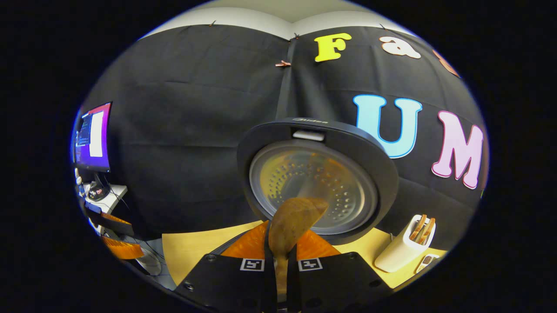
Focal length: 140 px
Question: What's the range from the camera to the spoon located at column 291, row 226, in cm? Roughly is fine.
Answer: 8 cm.

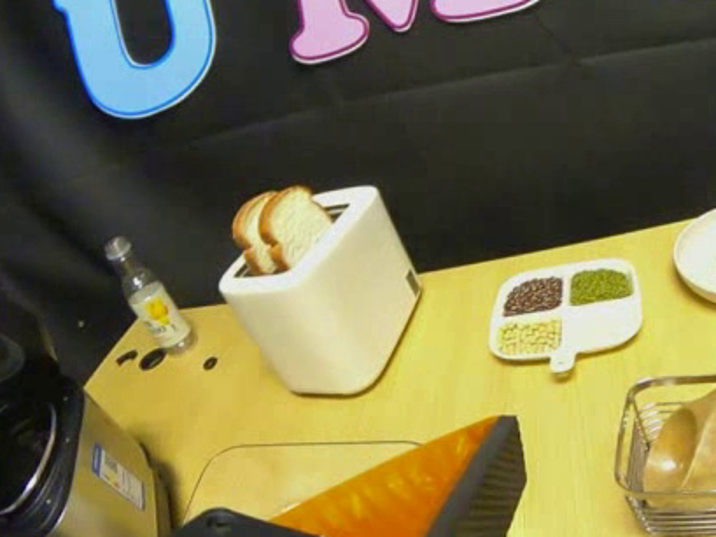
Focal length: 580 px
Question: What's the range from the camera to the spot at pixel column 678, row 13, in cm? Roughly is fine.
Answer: 58 cm.

